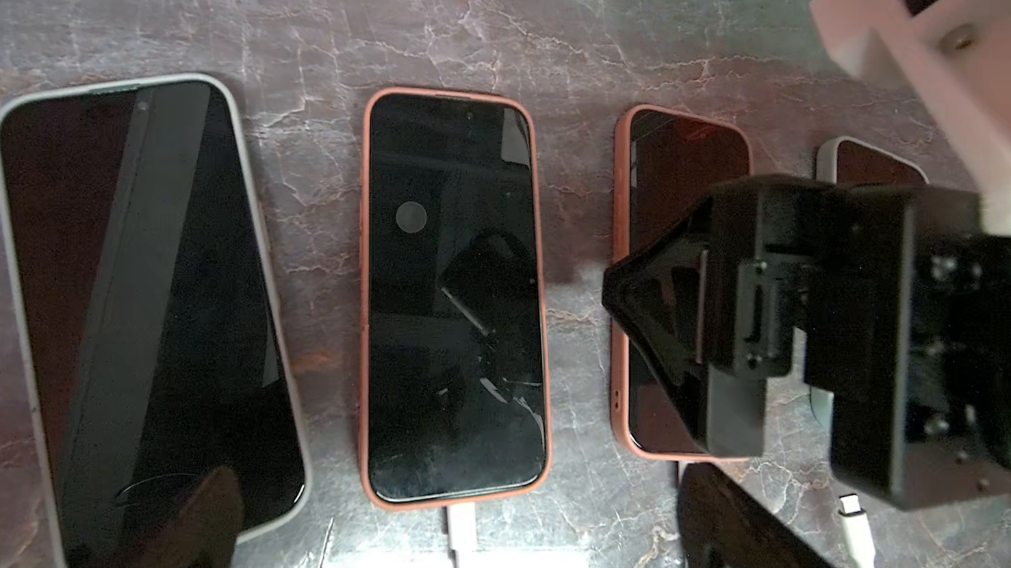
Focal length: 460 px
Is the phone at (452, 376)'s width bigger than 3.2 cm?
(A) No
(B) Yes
(B)
